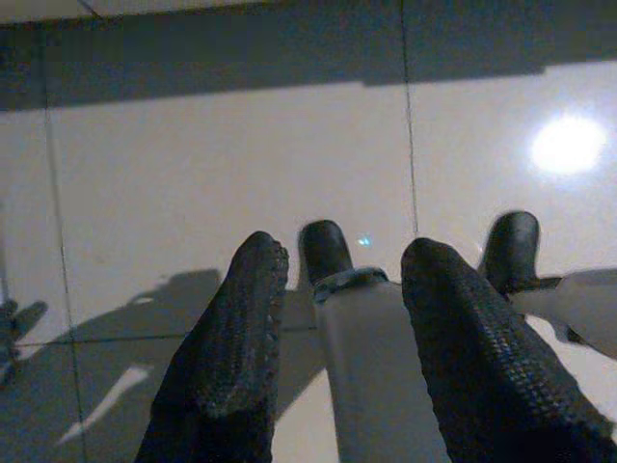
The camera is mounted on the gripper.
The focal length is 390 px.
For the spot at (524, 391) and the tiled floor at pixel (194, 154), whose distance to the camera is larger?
The farther one is the tiled floor at pixel (194, 154).
